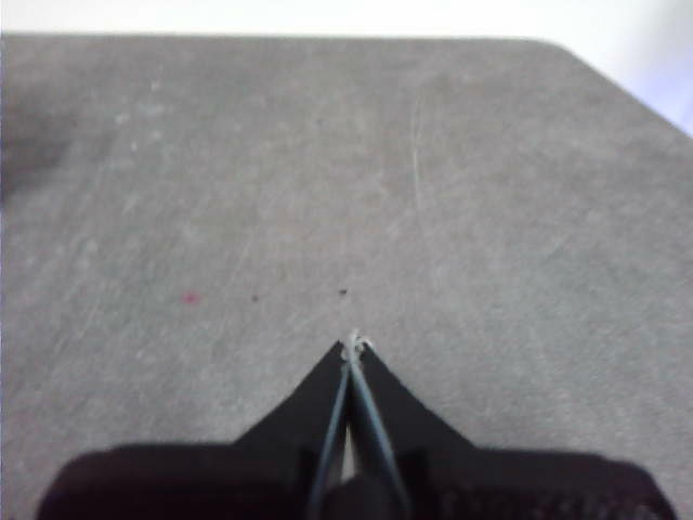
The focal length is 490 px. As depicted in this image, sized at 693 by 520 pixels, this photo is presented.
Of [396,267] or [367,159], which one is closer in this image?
[396,267]

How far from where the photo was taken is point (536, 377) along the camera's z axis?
253mm

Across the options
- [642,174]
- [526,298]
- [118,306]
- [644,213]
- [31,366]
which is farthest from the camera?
[642,174]

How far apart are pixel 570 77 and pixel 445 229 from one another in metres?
0.383

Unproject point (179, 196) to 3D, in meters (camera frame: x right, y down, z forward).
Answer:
(-0.131, -0.046, 0.363)

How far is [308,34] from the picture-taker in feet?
2.245

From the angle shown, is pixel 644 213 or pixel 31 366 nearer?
pixel 31 366

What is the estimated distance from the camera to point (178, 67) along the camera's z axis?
0.568m

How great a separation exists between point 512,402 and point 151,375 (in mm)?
178

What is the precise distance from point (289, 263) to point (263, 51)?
16.70 inches

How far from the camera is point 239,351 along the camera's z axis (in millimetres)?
256

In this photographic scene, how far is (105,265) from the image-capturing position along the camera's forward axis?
0.302 m

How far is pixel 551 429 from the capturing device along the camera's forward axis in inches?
9.08

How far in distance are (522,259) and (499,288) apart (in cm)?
3.7

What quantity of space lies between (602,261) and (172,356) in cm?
27.5

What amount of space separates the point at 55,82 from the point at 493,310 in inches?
19.92

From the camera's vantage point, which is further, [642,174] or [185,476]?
[642,174]

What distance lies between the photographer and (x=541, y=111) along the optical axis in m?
0.520

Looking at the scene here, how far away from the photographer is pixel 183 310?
0.276 metres

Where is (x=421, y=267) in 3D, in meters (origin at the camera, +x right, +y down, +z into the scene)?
(0.043, 0.006, 0.316)

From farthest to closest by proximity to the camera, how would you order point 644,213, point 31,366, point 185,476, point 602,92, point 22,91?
point 602,92, point 22,91, point 644,213, point 31,366, point 185,476

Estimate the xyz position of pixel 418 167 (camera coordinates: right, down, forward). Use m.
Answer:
(0.054, -0.078, 0.416)

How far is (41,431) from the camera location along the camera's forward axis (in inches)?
8.49
